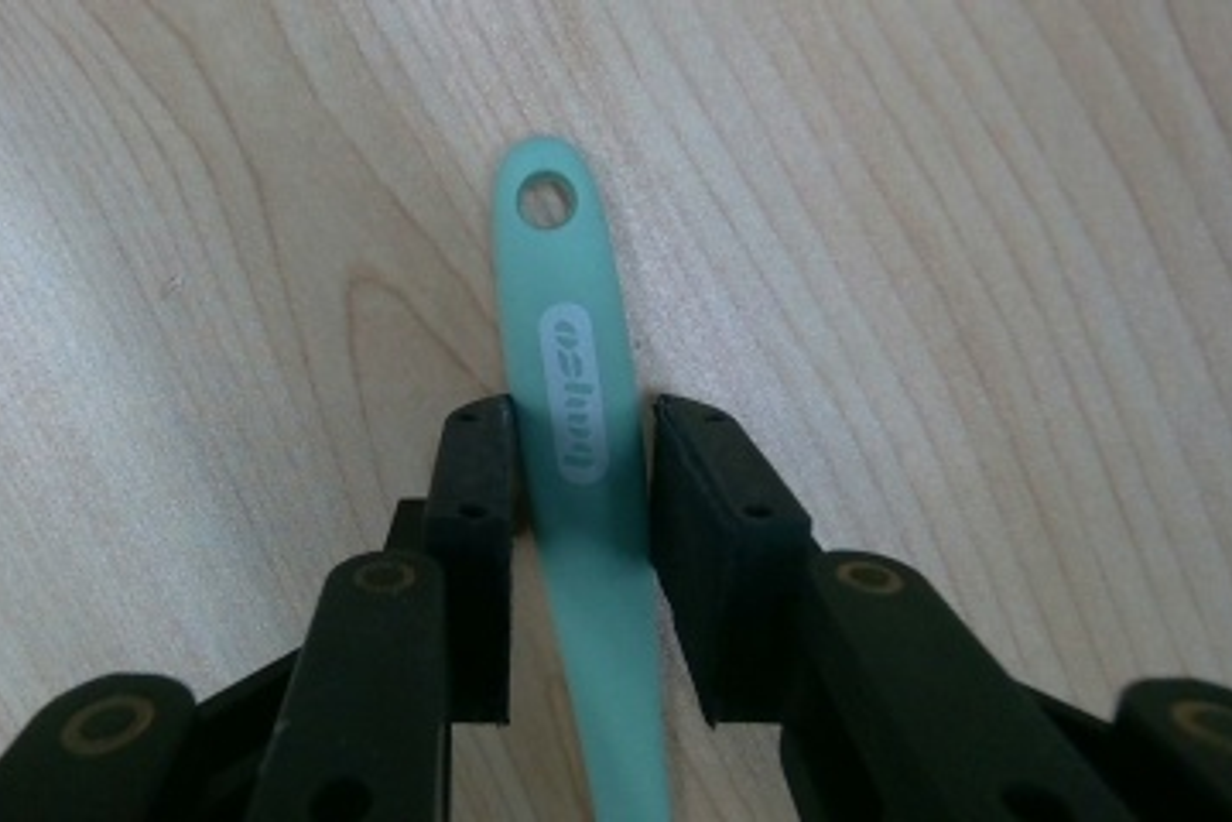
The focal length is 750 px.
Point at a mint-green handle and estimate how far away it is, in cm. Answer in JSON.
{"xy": [562, 306], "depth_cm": 10.5}
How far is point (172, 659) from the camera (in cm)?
11.5
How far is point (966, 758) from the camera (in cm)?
4.9
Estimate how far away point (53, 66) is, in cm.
10.4
